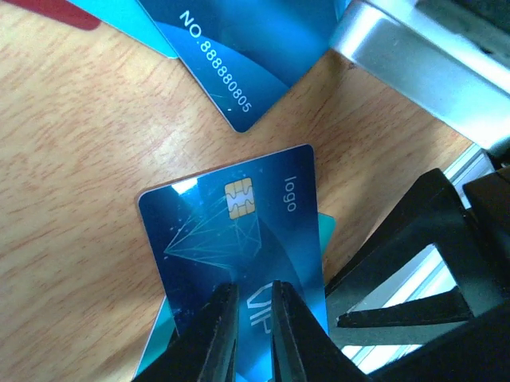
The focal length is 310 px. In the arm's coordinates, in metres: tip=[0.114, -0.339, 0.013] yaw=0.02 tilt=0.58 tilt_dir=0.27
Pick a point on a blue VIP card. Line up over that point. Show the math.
Blue VIP card: pixel (237, 223)
Spot straight below the gripper: (245, 289)
Error right in the picture ≈ -0.003 m
Error up in the picture ≈ 0.023 m
Picture right, in the arm's axes = (cos(yaw), sin(yaw)) = (cos(0.02), sin(0.02)) = (1.000, 0.020)
Picture up, in the arm's axes = (-sin(yaw), cos(yaw)) = (-0.020, 1.000)
Move = error right × picture right + error up × picture up = -0.003 × (1.000, 0.020) + 0.023 × (-0.020, 1.000) = (-0.003, 0.023) m
Target = tip + move = (0.114, -0.339) + (-0.003, 0.023) = (0.111, -0.316) m
Length of the move = √((-0.003)² + 0.023²) = 0.023 m
Lined up before moving (within 0.02 m)? 0.023 ≥ 0.02, so no
